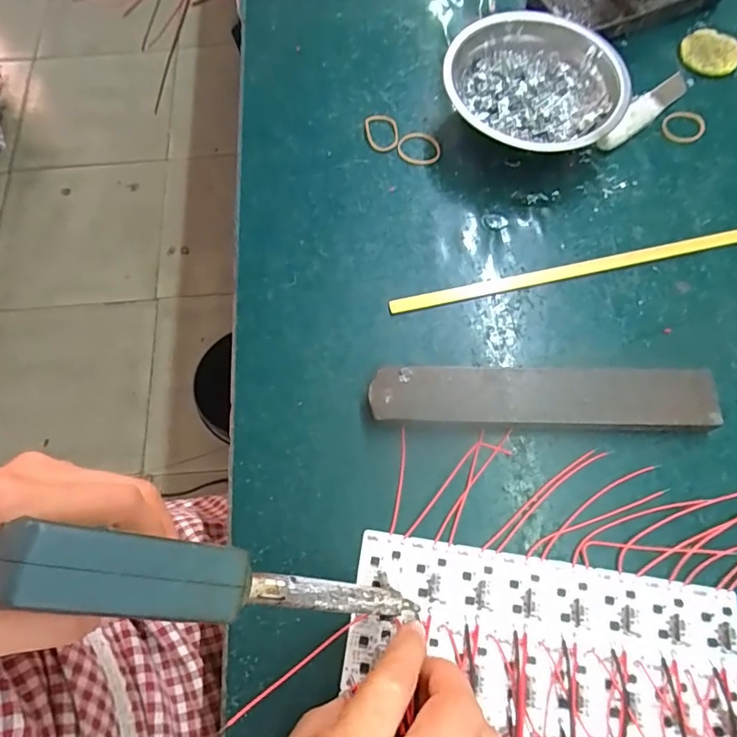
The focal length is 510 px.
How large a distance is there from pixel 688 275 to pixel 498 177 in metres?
0.15

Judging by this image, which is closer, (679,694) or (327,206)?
(679,694)

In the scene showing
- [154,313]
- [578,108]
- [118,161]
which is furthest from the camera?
[118,161]

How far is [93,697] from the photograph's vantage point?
0.29 metres

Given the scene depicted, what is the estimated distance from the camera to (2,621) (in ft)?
0.65

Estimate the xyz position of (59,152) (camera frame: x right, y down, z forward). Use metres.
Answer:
(-0.824, -0.576, 1.357)

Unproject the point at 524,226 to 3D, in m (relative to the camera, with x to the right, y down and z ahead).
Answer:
(0.110, -0.100, 0.358)

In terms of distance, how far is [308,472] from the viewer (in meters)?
0.30

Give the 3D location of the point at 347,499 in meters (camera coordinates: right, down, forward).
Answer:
(-0.012, 0.076, 0.296)

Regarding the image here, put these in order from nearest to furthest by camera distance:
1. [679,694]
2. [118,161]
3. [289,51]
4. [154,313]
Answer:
[679,694], [289,51], [154,313], [118,161]

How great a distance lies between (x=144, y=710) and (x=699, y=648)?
1.033 ft

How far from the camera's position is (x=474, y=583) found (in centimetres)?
27.8

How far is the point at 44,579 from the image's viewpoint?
16.2 cm

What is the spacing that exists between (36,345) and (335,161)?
1079 mm

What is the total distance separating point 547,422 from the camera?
11.67 inches

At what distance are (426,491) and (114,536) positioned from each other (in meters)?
0.17

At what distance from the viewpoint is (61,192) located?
132.8cm

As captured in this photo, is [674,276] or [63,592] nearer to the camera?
[63,592]

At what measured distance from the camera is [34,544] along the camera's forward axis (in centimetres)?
16.4

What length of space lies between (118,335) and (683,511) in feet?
3.73

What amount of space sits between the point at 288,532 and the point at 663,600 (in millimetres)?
207

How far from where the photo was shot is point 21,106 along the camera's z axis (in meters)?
1.47
